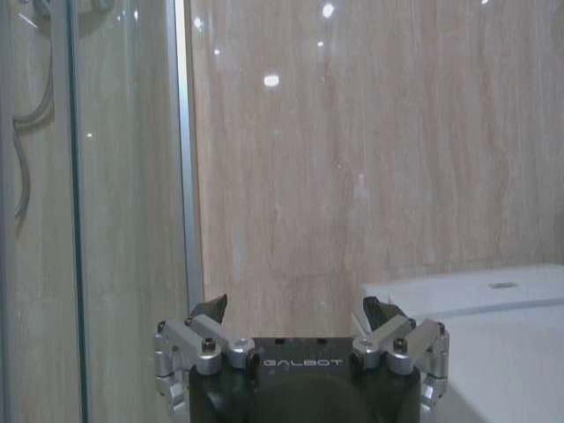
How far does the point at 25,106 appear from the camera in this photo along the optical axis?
653 mm

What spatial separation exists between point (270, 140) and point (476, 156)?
460mm

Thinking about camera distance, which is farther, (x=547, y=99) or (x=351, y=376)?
(x=547, y=99)

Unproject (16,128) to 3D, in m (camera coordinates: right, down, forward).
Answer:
(-0.609, -0.154, 0.644)

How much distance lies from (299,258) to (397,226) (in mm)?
217

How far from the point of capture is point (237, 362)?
0.125m

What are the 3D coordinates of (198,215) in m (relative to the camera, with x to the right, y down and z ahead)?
(-0.180, -0.003, 0.605)

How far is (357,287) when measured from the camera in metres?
0.598

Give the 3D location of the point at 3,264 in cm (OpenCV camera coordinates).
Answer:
(-59.2, 7.5, 60.1)

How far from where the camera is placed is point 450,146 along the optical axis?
0.626 m

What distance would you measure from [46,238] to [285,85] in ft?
1.970

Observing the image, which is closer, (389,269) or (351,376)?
(351,376)

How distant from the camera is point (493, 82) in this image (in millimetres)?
641

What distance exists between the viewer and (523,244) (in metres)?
0.621

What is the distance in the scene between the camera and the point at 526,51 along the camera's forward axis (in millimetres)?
646

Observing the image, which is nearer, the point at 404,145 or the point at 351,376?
the point at 351,376

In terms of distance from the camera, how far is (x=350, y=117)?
633mm

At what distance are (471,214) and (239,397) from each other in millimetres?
660

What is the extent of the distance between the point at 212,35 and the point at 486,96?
638 mm

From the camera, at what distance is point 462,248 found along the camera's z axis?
0.604 metres

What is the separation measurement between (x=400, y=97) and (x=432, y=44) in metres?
0.127
